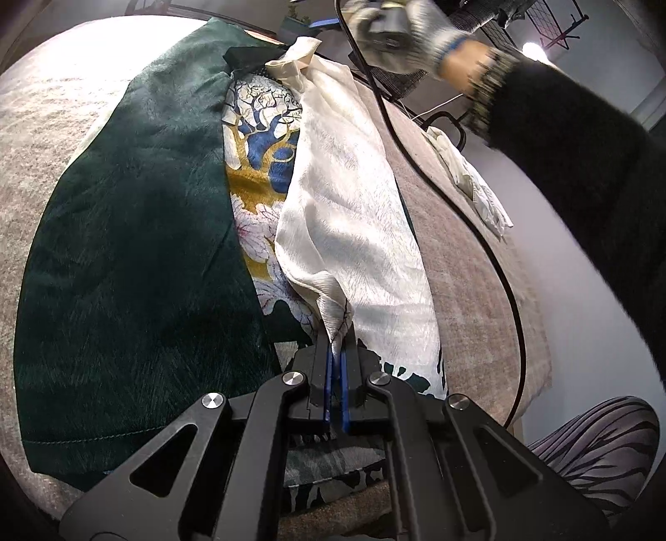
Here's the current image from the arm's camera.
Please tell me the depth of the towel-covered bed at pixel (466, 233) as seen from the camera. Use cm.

That's 33.4 centimetres.

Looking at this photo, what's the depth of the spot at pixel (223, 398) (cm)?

It's about 6.5 centimetres away.

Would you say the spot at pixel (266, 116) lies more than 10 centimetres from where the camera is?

yes

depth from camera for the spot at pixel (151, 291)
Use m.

The spot at pixel (151, 291) sits about 0.083 metres away.

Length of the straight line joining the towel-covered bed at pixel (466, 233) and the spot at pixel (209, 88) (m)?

Looks like 0.357 metres.

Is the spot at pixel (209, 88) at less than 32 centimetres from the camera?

yes

